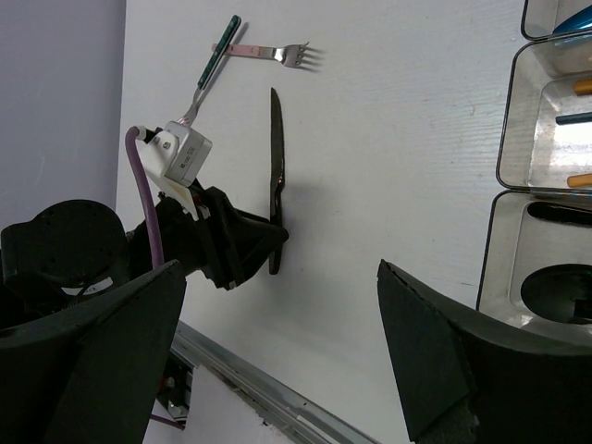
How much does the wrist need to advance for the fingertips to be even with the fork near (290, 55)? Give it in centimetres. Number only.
32.3

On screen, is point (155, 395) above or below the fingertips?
below

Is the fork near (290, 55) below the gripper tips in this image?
no

